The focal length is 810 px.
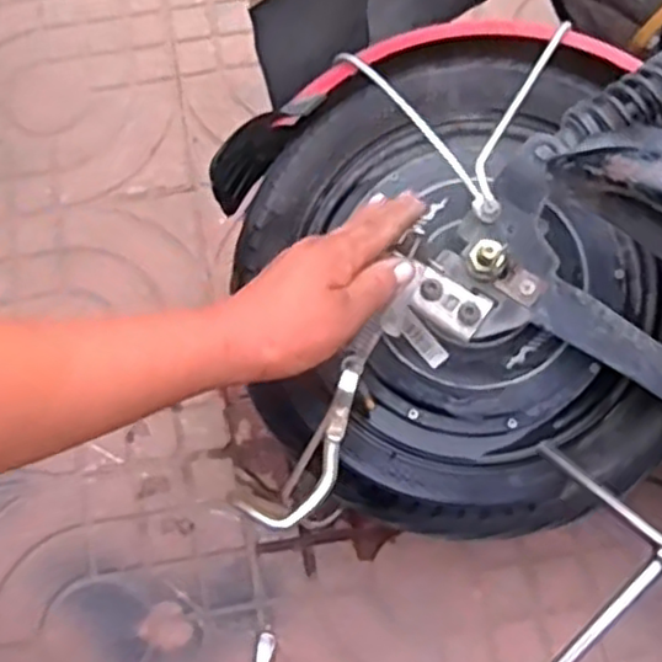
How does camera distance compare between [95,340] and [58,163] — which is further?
[58,163]

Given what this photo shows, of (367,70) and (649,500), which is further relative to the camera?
(649,500)

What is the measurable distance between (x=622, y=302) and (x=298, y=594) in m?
0.373

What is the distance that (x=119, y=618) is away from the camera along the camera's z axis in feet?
2.322

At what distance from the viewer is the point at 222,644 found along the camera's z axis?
2.295 ft

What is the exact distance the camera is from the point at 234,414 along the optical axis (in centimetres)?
78.9

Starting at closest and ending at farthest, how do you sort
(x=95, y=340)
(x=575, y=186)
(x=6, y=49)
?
(x=95, y=340) → (x=575, y=186) → (x=6, y=49)

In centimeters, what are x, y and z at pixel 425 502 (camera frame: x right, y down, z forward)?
(6.8, 12.5, 58.2)

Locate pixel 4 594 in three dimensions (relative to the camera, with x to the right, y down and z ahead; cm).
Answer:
(-30.0, 24.2, 71.7)

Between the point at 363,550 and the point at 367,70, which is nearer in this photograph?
the point at 367,70

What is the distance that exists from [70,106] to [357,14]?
0.403 metres

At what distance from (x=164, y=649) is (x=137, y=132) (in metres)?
0.557

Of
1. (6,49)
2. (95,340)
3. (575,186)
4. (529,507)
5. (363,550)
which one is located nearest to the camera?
(95,340)

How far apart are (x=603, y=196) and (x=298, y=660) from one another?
46.1 cm

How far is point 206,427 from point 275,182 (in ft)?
0.853

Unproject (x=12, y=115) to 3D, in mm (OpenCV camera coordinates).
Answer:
(-357, -238, 943)

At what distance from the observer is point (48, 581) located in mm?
723

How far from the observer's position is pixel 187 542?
738 mm

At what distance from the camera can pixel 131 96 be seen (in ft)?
3.129

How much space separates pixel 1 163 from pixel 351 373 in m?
0.582

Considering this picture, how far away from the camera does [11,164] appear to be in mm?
915

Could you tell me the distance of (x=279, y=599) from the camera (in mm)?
719

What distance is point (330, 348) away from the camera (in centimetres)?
49.2
